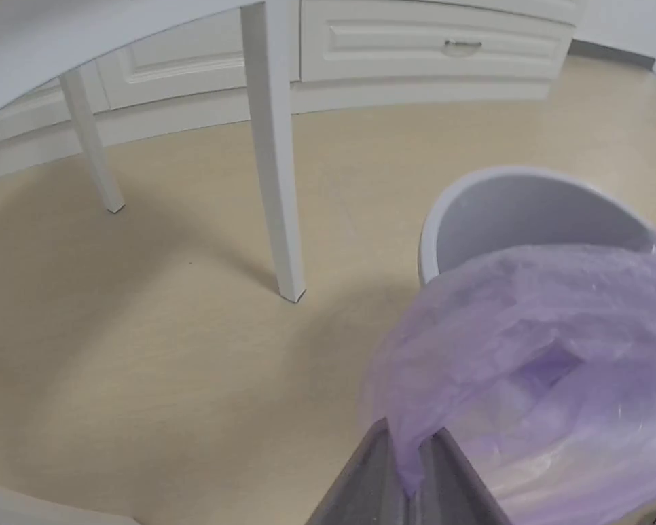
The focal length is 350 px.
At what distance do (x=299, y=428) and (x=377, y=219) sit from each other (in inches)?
13.35

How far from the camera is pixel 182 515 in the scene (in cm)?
30.6

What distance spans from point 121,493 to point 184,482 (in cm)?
7.3

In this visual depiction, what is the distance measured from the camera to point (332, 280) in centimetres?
48.9

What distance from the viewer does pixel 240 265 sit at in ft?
1.66

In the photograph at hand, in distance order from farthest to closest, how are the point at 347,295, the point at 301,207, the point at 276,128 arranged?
the point at 301,207
the point at 347,295
the point at 276,128

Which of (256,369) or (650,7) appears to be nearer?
(256,369)

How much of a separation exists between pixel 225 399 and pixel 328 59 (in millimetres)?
669

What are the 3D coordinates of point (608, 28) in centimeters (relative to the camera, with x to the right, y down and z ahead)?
(143.2, -126.3, 123.5)

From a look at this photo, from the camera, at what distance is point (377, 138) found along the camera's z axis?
0.72m

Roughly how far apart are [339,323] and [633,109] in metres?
1.48

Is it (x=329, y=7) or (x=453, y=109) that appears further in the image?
(x=453, y=109)

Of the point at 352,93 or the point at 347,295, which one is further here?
the point at 352,93

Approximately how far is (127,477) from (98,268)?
0.30 m

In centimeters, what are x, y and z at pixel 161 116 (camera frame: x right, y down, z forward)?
(-36.4, -30.0, 69.8)

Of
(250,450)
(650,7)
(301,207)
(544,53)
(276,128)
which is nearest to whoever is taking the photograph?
(276,128)

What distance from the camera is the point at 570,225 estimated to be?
0.27m

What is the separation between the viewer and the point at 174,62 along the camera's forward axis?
2.015 feet

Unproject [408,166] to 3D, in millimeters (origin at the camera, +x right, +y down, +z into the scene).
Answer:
(154, -189, 659)

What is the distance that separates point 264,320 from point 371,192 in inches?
11.69

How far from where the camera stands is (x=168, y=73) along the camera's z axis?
0.63 meters

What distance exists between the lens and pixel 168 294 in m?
0.47

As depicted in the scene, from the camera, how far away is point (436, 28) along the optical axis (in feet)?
2.21
